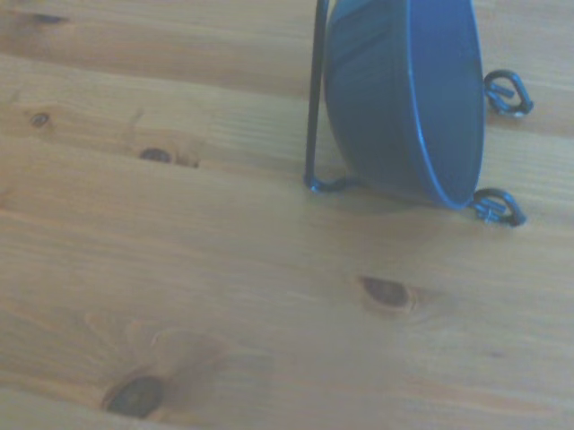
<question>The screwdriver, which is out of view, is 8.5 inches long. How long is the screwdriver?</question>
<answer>8.5 inches</answer>
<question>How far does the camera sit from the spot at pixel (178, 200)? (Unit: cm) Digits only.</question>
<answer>32.1</answer>
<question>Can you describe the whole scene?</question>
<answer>A bluish-grey container with a round opening lies on its side near the top right, with a wire handle on one side and small looped pieces on the other. It rests on a pale wooden surface with visible grain and several dark knots. The rest of the surface is bare.</answer>
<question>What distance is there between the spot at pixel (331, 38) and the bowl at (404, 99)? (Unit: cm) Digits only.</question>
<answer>5.0</answer>
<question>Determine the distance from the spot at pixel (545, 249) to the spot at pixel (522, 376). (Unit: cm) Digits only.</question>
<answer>7.1</answer>
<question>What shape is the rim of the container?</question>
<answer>Round</answer>
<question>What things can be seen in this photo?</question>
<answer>A metal cup or bowl with wire fittings, on a wooden surface</answer>
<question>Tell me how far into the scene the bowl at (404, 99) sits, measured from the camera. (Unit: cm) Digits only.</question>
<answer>22.0</answer>
